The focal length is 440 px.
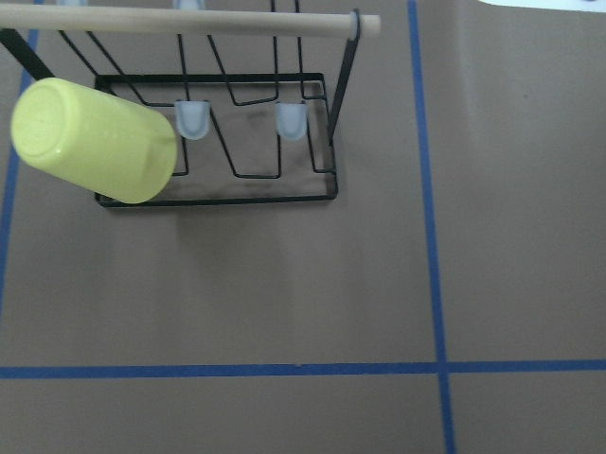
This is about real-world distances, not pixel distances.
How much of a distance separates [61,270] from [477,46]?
19.09 inches

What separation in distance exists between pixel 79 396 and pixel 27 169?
0.217 m

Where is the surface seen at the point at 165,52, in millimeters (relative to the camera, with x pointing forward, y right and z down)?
(454, -142, -183)

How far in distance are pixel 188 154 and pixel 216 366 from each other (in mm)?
202

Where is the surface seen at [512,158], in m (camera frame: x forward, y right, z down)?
(0.458, 0.219, -0.074)

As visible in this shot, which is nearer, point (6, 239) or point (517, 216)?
point (6, 239)

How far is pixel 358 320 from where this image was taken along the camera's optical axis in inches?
16.19

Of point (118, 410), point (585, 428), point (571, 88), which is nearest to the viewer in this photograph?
point (118, 410)

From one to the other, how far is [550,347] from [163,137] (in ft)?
1.295

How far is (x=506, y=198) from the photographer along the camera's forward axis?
17.65 inches

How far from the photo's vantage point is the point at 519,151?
1.511ft

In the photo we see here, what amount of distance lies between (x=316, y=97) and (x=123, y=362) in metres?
0.310

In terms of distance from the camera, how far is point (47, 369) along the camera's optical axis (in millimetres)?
382

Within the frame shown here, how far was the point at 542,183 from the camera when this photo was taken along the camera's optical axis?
455 mm

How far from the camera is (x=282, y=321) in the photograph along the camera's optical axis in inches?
15.98

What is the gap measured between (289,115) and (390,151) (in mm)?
198

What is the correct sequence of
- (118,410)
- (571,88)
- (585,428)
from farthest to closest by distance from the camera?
(571,88) → (585,428) → (118,410)

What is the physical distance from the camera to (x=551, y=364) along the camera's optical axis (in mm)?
416

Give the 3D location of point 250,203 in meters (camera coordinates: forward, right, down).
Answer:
(0.426, -0.051, -0.024)

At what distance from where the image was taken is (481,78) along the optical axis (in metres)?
0.476

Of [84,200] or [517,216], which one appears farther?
[517,216]

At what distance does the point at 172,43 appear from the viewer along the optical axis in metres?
0.457

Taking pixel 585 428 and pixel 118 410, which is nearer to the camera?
pixel 118 410
